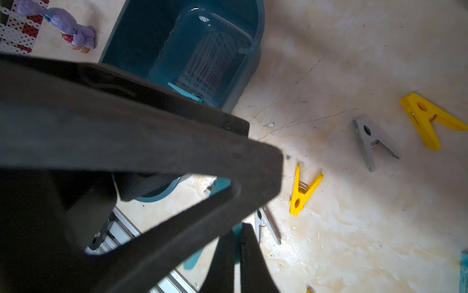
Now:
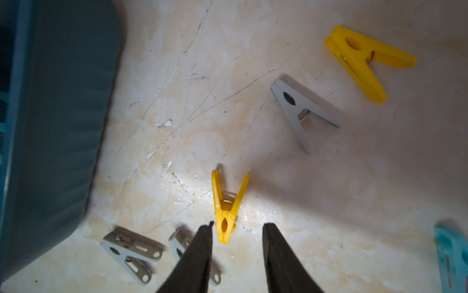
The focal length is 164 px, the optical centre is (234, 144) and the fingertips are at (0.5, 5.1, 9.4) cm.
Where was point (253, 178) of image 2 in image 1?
[324, 177]
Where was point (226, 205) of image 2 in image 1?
[301, 189]
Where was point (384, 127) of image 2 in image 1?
[434, 167]
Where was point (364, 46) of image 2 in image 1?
[430, 110]
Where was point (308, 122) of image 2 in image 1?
[375, 149]
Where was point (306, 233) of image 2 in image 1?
[354, 228]
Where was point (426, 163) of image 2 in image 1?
[464, 202]
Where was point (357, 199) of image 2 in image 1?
[401, 213]
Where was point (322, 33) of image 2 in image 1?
[399, 93]
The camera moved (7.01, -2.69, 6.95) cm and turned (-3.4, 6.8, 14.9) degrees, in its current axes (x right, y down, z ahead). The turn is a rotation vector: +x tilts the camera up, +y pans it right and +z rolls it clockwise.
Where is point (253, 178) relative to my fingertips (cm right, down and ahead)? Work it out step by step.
In image 1: (324, 177)
Lens distortion: small
Without the rotation = (324, 177) rotated by (3.4, -6.8, -14.9) degrees = (304, 145)
Disparity in x = 304 - 253 = 51 px
Pixels from centre = 304 - 234 = 70 px
Depth = (focal length * move right - pixels from centre * move ahead) / disparity = (164 * 7.01 - 70 * 6.95) / 51 = (1149.64 - 486.5) / 51 = 663.14 / 51 = 13.0 cm
Right of the camera: about 1.5 cm
Down from the camera: about 2.5 cm
Offset = (right, down, depth) - fingertips = (1.5, 2.5, 13.0) - (0.5, 5.1, 9.4) = (1.0, -2.6, 3.6) cm
Between the fingers? no
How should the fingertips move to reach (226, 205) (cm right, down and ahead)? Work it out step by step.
In image 1: (301, 189)
Lens distortion: small
Without the rotation = (301, 189) rotated by (3.4, -6.8, -14.9) degrees = (286, 162)
Disparity in x = 286 - 226 = 60 px
Pixels from centre = 286 - 234 = 52 px
Depth = (focal length * move right - pixels from centre * move ahead) / disparity = (164 * 7.01 - 52 * 6.95) / 60 = (1149.64 - 361.4) / 60 = 788.24 / 60 = 13.1 cm
Right of the camera: about -0.6 cm
Down from the camera: about 4.5 cm
Offset = (right, down, depth) - fingertips = (-0.6, 4.5, 13.1) - (0.5, 5.1, 9.4) = (-1.1, -0.6, 3.7) cm
Between the fingers? no
